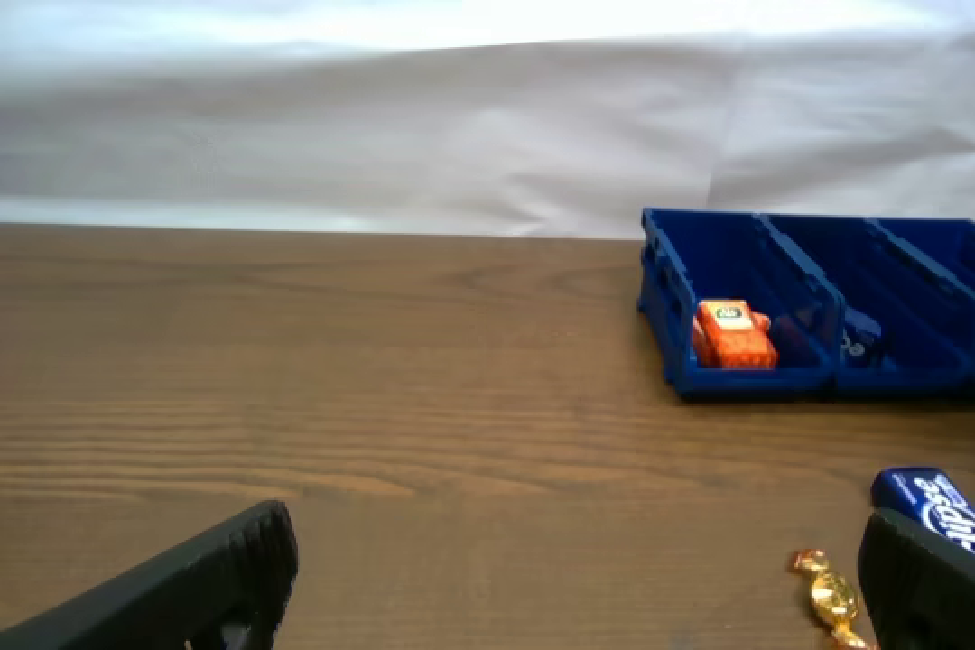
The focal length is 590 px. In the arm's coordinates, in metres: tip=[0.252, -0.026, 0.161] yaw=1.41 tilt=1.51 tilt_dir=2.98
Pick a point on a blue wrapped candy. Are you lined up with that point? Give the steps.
Blue wrapped candy: pixel (860, 338)
Going straight down, the gripper lands: below the image
Offset right in the image ≈ 0.209 m
Offset up in the image ≈ 0.316 m
Image right, in the arm's axes = (cos(yaw), sin(yaw)) = (cos(1.41), sin(1.41)) = (0.160, 0.987)
Image up, in the arm's axes = (-sin(yaw), cos(yaw)) = (-0.987, 0.160)
Move = offset right × image right + offset up × image up = 0.209 × (0.160, 0.987) + 0.316 × (-0.987, 0.160) = (-0.278, 0.257) m
Target = tip + move = (0.252, -0.026) + (-0.278, 0.257) = (-0.026, 0.231) m
Length of the move = √((-0.278)² + 0.257²) = 0.379 m
Lined up (within 0.02 m)? 0.379 ≥ 0.02, so no
